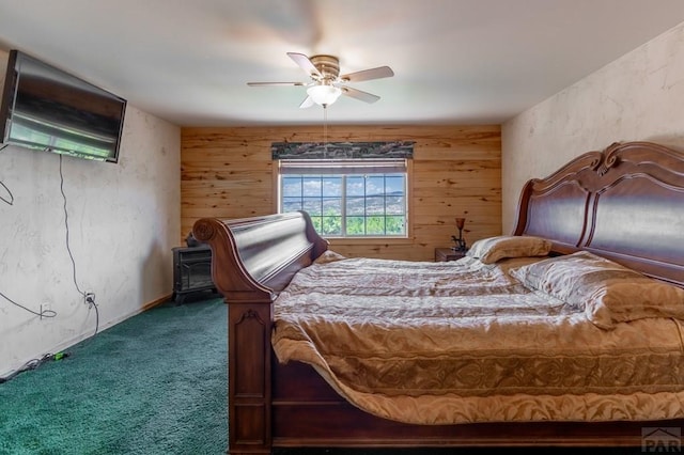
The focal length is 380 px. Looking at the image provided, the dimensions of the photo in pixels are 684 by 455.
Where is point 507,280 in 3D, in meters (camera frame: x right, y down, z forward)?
(1.06, 0.34, 2.40)

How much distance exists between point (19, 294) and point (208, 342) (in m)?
1.39

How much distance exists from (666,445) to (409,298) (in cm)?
120

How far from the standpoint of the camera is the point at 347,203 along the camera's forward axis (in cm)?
508

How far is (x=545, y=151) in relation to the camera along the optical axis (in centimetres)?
373

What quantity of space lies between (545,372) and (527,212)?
242cm

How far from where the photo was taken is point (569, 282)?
1915 millimetres

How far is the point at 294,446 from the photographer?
1.59m

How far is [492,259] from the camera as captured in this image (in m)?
2.79

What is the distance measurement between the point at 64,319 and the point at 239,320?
2489mm

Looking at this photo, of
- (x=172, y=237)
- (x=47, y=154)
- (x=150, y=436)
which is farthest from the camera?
(x=172, y=237)

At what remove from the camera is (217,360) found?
278cm

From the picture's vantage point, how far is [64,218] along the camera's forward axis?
3.14 meters

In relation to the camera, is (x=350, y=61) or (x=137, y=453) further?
(x=350, y=61)

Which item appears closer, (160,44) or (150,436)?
(150,436)

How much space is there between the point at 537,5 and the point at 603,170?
1.22 meters

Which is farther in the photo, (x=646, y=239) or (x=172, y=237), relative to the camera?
(x=172, y=237)

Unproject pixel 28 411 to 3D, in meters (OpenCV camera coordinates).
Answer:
(-1.77, 1.04, 2.12)

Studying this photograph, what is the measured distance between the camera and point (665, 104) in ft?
7.46

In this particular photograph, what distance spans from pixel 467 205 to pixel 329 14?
11.1 feet

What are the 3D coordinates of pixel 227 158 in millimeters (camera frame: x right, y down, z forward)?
(-1521, -913, 4980)

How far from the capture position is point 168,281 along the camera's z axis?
4.80 meters

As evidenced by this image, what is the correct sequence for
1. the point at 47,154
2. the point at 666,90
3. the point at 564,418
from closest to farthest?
the point at 564,418 → the point at 666,90 → the point at 47,154
